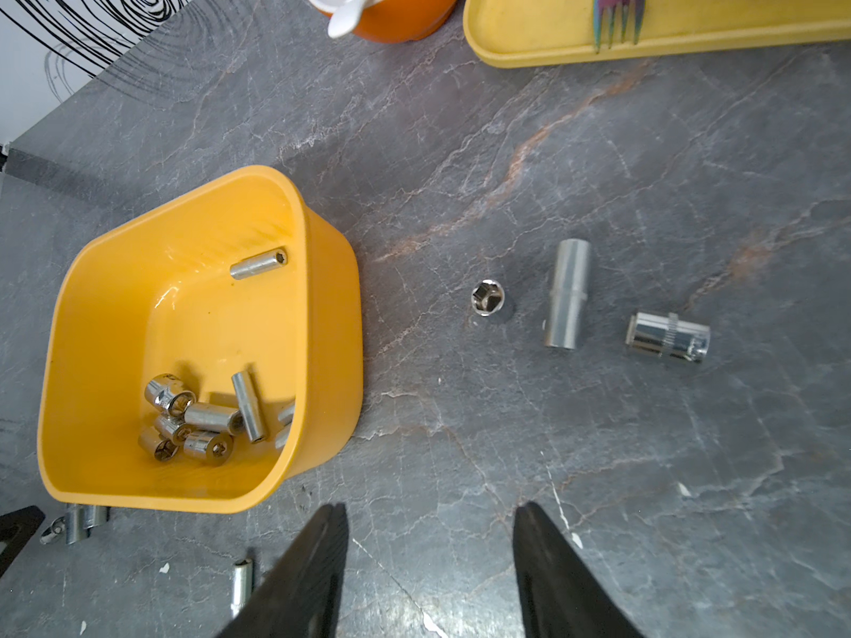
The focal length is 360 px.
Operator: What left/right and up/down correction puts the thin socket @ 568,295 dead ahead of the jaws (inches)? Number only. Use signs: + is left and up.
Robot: [-2.5, 0.9]
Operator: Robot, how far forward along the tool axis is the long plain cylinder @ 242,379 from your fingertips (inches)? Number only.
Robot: 5.5
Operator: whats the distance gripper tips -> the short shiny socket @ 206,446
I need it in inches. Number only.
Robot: 8.2
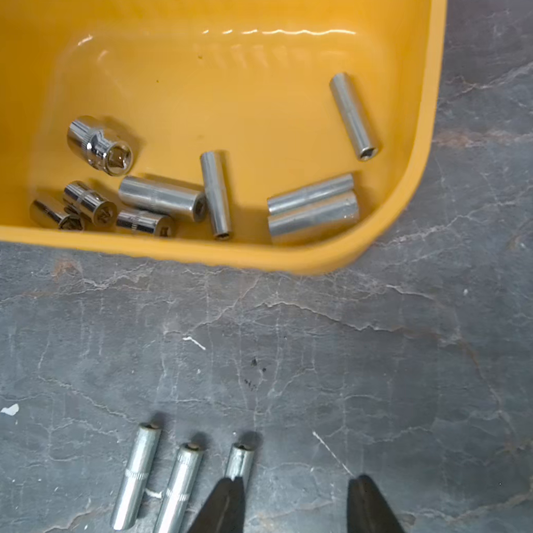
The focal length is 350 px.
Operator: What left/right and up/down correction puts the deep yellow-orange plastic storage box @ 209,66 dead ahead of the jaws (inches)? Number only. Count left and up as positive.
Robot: [2.2, 4.3]
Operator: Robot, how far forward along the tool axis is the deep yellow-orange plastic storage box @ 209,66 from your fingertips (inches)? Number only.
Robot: 7.6
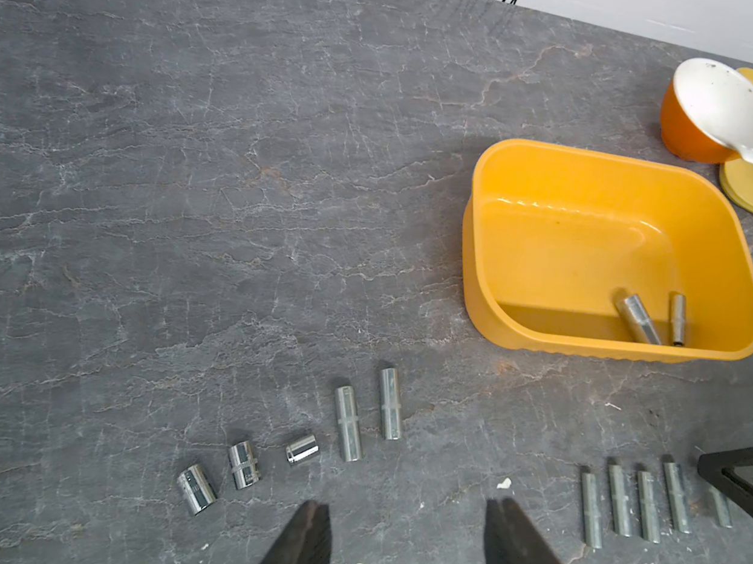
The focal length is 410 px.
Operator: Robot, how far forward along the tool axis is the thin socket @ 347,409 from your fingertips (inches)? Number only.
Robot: 6.3
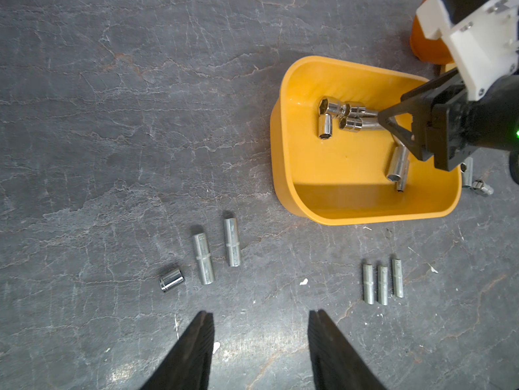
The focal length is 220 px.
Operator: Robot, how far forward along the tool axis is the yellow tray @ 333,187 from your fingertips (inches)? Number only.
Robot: 8.0
